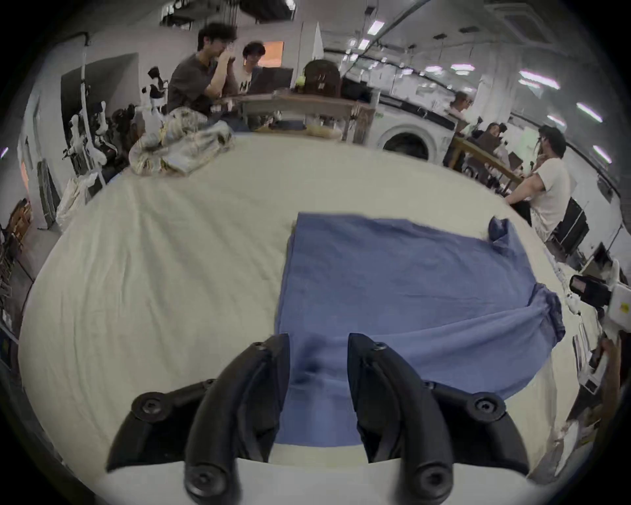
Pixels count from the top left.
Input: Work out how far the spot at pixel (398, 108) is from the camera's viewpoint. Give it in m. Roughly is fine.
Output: 0.83 m
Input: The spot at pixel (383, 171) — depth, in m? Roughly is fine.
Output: 0.51 m
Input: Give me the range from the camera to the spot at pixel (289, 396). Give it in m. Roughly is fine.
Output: 0.13 m
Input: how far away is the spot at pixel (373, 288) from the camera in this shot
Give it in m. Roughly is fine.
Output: 0.22 m
